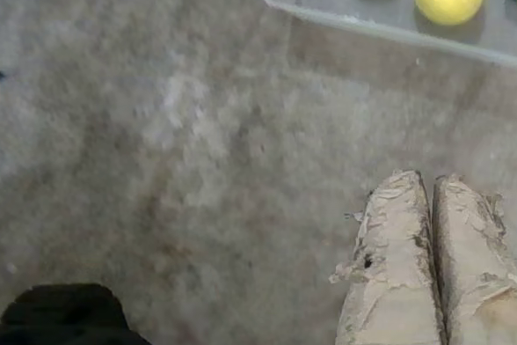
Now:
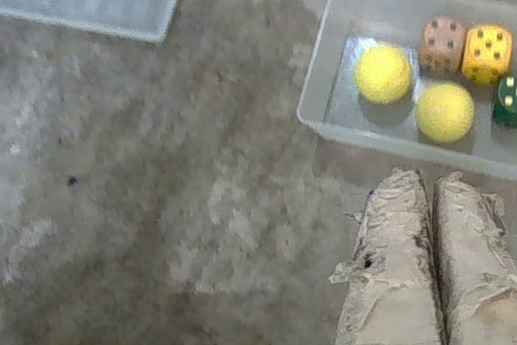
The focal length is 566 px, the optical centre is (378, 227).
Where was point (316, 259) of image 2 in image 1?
[297, 167]
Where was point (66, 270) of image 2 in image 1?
[10, 184]
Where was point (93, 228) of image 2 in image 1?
[34, 134]
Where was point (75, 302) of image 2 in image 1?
[26, 219]
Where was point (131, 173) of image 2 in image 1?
[69, 66]
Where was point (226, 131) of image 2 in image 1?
[179, 10]
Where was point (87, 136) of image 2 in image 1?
[8, 19]
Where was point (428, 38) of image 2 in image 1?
out of view
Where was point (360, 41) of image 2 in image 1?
out of view
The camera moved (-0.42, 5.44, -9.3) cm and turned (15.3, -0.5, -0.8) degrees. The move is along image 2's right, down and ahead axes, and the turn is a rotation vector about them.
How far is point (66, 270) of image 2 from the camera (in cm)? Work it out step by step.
Same point in image 1: (10, 184)
Lens distortion: small
Without the rotation = (10, 184) rotated by (-15.3, 0.5, 0.8) degrees = (11, 331)
Parallax in y = 331 - 270 = 61 px
Pixels from centre = 331 - 227 = 104 px
Depth = (focal length * move down - pixels from centre * move ahead) / parallax = (566 * 5.44 - 104 * (-9.3)) / 61 = (3079.04 - (-967.2)) / 61 = 4046.24 / 61 = 66.3 cm
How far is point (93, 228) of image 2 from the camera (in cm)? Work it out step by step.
Same point in image 1: (34, 134)
Lens distortion: small
Without the rotation = (34, 134) rotated by (-15.3, 0.5, 0.8) degrees = (44, 282)
Parallax in y = 282 - 228 = 54 px
Pixels from centre = 282 - 227 = 55 px
Depth = (focal length * move down - pixels from centre * move ahead) / parallax = (566 * 5.44 - 55 * (-9.3)) / 54 = (3079.04 - (-511.5)) / 54 = 3590.54 / 54 = 66.5 cm
